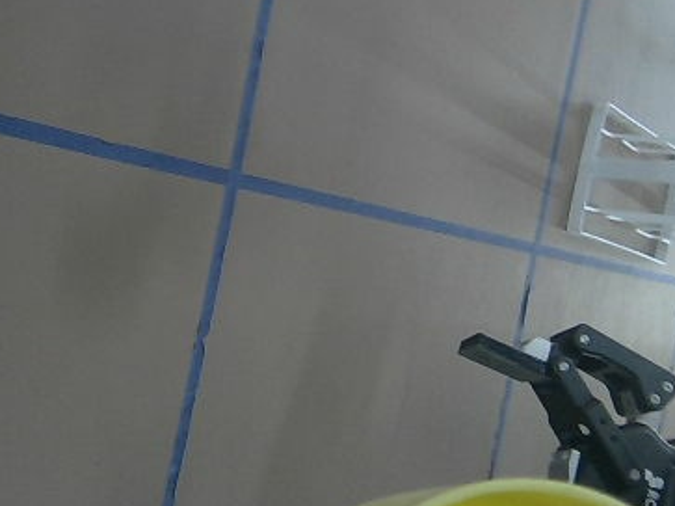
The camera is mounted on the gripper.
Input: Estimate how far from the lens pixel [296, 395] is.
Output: The camera is 61.0 centimetres from pixel [296, 395].
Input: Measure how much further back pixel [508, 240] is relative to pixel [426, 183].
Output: Depth difference is 10.6 centimetres.
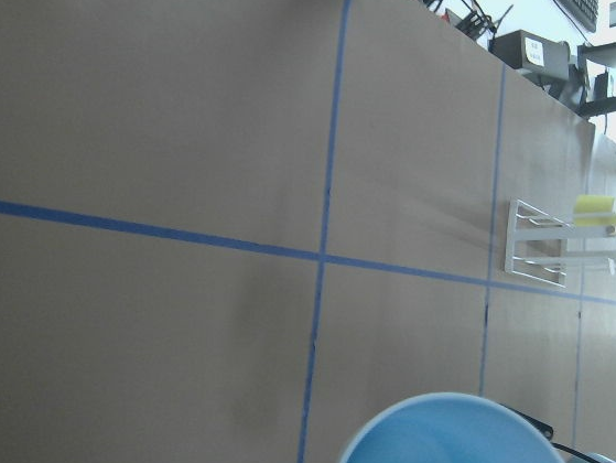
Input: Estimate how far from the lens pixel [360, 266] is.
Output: The camera is 66.8 centimetres from pixel [360, 266].
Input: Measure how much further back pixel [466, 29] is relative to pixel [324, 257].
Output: Depth difference is 32.2 centimetres.
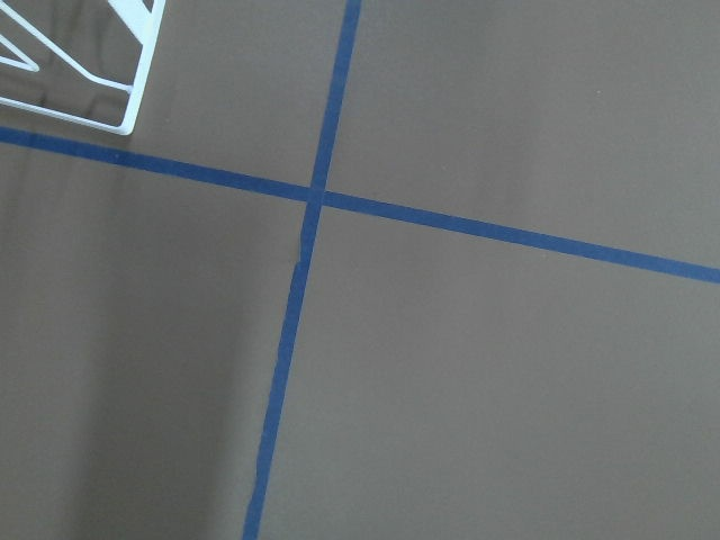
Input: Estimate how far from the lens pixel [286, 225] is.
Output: The camera is 33.8 centimetres from pixel [286, 225].
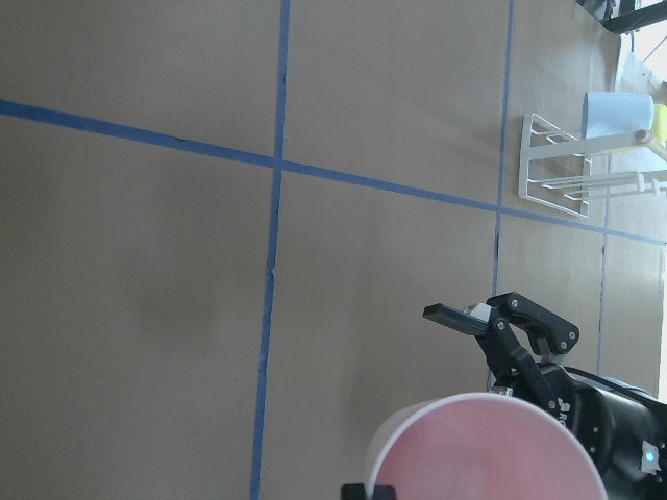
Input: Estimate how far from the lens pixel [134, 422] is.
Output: The camera is 38.3 centimetres from pixel [134, 422].
